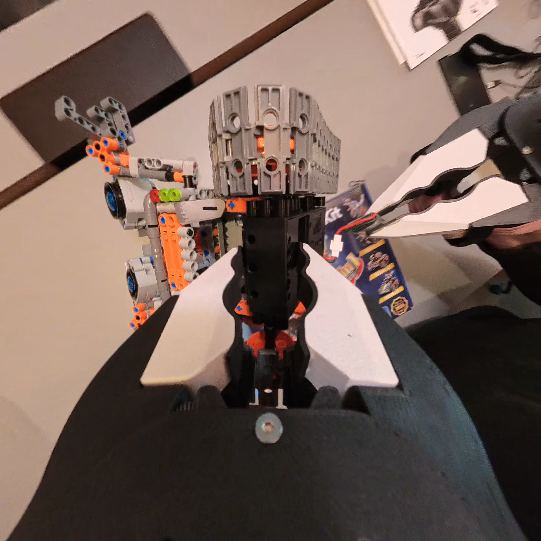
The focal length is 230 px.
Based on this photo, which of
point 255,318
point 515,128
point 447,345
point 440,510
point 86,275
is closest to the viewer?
point 440,510

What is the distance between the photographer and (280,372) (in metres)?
0.123

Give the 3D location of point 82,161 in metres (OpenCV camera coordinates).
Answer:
(-0.277, -0.160, 0.335)

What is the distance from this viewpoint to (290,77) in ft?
1.208

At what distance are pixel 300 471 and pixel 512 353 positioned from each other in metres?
0.280

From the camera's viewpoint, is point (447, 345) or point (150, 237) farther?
point (447, 345)

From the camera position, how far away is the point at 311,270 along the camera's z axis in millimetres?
107

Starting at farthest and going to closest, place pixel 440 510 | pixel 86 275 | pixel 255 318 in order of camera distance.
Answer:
pixel 86 275, pixel 255 318, pixel 440 510

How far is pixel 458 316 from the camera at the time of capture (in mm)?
353

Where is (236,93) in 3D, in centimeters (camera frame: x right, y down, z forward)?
(-1.3, -6.8, 8.8)

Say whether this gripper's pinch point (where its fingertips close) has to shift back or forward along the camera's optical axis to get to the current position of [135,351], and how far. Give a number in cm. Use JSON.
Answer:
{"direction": "back", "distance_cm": 8.2}

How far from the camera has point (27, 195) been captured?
32.9 centimetres

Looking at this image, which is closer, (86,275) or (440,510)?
(440,510)

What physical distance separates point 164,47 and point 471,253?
25.21 inches

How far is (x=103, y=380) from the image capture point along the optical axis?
62 millimetres

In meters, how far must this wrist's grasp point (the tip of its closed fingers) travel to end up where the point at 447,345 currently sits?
0.285

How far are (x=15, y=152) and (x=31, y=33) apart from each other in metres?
0.162

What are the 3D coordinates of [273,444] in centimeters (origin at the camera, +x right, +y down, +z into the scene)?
(0.1, 3.6, 4.7)

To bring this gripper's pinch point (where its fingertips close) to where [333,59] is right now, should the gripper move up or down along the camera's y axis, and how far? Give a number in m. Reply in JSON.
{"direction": "up", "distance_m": 0.335}

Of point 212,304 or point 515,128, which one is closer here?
point 212,304

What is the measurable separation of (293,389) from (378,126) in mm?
457

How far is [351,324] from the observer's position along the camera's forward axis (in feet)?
0.260

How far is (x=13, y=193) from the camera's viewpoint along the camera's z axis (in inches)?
12.86

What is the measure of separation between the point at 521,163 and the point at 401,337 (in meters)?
0.188

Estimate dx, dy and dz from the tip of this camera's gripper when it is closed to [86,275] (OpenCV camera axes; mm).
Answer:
(-285, 24, 200)

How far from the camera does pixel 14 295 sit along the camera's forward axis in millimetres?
339

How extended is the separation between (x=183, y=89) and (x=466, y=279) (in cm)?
62.1
